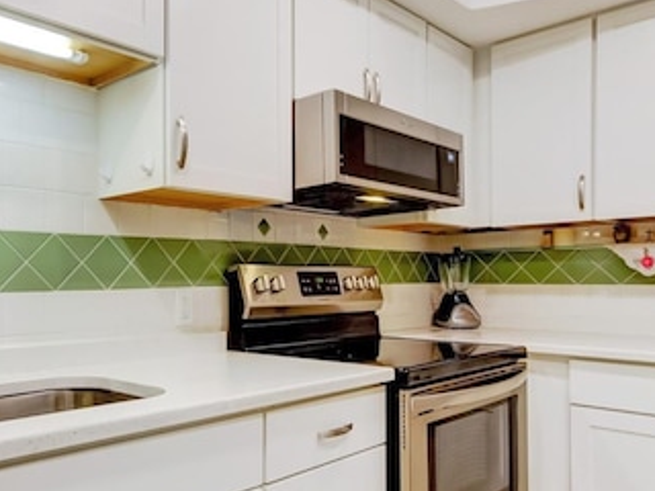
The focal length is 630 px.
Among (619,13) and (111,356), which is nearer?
(111,356)

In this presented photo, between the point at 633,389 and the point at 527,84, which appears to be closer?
the point at 633,389

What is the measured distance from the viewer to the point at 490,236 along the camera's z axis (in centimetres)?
305

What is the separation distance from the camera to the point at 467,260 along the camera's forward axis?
3132 millimetres

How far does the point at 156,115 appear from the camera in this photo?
5.10 ft

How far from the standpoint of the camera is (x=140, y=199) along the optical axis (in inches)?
68.8

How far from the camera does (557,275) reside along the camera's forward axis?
2857mm

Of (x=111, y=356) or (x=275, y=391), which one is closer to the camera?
(x=275, y=391)

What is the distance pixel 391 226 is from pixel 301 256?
0.51 metres

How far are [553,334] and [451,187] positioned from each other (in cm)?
86

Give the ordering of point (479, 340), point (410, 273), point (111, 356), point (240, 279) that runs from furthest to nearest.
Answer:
1. point (410, 273)
2. point (479, 340)
3. point (240, 279)
4. point (111, 356)

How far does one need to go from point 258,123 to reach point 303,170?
203mm

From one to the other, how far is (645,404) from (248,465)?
137 centimetres

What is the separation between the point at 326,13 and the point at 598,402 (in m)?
1.52

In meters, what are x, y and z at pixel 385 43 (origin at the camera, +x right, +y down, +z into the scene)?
(0.20, -0.72, 2.30)

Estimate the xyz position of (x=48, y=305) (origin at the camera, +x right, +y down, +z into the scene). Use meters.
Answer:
(-0.72, 0.16, 1.54)

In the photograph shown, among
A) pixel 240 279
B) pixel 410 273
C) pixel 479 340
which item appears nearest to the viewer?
pixel 240 279

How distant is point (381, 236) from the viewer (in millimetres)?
2764

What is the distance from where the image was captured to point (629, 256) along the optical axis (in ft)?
8.77

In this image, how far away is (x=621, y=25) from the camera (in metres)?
2.51

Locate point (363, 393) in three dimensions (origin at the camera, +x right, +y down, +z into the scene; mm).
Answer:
(83, 371, 1579)

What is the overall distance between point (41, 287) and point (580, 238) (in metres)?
2.19

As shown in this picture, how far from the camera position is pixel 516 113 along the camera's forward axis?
9.06 ft
